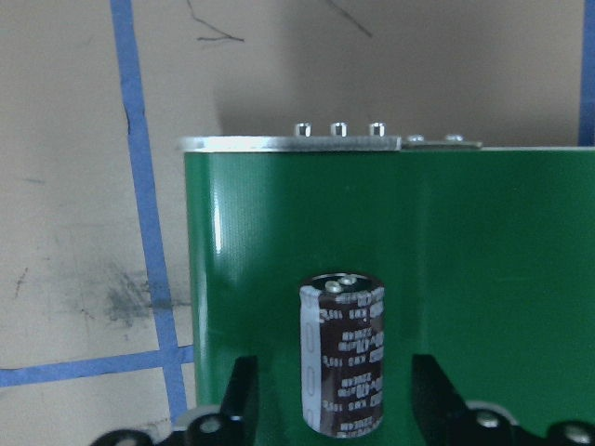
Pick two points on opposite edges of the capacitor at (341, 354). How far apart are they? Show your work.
True size ≈ 2.7 cm
Edges: (301, 354), (382, 354)
Apparent size = 382 - 301 = 81 px
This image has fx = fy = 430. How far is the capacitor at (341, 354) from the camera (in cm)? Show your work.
Distance from the camera = focal length · true size / apparent size = 430 · 2.7 / 81 = 14.3 cm
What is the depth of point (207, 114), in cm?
22.0
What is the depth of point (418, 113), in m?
0.231
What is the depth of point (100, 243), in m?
0.225
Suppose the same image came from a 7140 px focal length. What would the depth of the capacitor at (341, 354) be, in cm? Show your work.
Distance from the camera = focal length · true size / apparent size = 7140 · 2.7 / 81 = 238.0 cm
